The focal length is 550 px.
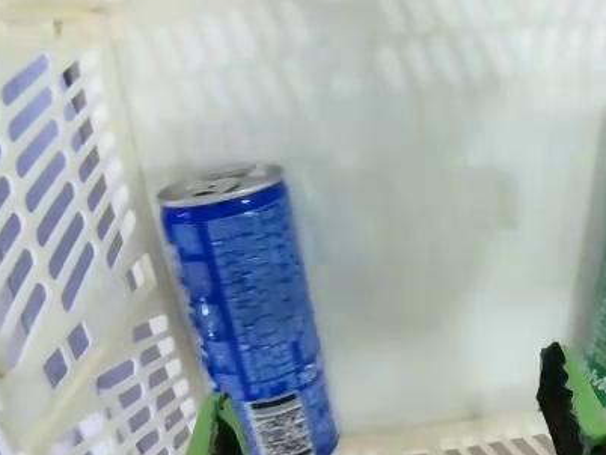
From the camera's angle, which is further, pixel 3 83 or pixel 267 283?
pixel 267 283

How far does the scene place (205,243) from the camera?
20.4 centimetres

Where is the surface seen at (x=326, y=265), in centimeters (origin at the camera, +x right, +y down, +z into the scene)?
(1.1, 1.8, 24.8)

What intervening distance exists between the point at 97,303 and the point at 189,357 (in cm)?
8.1

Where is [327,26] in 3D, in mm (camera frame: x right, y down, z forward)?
(9, -83, 214)

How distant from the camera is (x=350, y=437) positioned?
0.277 m

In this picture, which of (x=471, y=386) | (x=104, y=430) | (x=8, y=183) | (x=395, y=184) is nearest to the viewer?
(x=8, y=183)

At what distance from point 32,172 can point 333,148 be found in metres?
0.123

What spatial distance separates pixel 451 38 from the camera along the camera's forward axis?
21.0 centimetres

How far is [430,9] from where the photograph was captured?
20.7 centimetres

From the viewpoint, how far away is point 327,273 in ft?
0.817

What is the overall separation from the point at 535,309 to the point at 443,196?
74 millimetres

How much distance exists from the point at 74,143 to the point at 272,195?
7.9cm

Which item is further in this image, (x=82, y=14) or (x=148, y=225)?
(x=148, y=225)

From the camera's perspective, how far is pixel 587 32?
0.201 metres

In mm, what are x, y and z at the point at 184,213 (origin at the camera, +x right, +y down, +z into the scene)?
(-44, -5, 201)

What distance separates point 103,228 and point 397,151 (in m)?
0.126

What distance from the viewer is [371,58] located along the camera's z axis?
216 millimetres

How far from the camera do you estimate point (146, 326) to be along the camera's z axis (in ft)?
0.771

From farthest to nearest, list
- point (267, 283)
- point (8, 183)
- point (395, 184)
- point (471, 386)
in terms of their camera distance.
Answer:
point (471, 386)
point (395, 184)
point (267, 283)
point (8, 183)

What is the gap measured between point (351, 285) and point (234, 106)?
9.6cm

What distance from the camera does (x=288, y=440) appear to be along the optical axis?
0.782ft

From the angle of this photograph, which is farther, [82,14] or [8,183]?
[82,14]
